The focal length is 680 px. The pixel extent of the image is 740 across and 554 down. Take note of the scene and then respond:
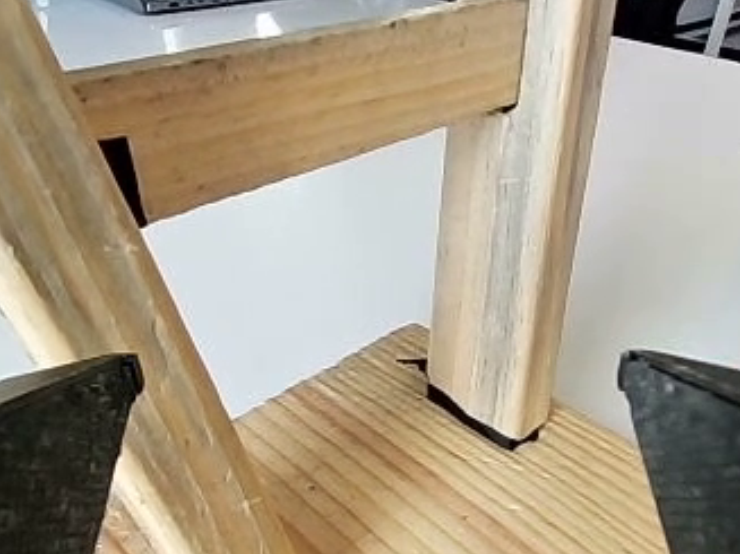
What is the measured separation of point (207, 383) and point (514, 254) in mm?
95

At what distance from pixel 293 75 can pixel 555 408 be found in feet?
0.45

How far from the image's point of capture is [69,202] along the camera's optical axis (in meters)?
0.09

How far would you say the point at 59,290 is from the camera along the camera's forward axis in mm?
96

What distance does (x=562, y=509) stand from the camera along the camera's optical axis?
0.18 meters

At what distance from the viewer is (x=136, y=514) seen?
126mm

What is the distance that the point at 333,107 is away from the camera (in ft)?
0.44

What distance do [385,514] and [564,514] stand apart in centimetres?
4.8

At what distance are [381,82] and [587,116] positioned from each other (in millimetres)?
60

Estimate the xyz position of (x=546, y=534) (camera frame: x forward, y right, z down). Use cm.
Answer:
(17.5, 4.6, 6.7)

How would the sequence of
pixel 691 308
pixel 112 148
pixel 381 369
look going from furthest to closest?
1. pixel 691 308
2. pixel 381 369
3. pixel 112 148

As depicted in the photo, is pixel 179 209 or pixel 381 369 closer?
pixel 179 209

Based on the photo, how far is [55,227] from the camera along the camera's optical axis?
93 mm

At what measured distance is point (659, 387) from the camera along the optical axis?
8.6 centimetres

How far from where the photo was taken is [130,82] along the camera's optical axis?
10.7 cm

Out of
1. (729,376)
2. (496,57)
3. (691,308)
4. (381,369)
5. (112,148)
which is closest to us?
(729,376)

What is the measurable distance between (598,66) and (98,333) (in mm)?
132

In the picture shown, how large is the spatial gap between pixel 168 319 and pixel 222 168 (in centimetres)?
3.0

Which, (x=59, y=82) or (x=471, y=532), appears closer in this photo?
(x=59, y=82)

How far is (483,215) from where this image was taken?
186mm

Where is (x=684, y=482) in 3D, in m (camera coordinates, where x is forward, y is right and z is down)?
(0.080, 0.037, 0.024)

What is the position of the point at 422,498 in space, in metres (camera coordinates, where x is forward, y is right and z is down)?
(0.183, 0.014, 0.061)

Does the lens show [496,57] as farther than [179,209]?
Yes
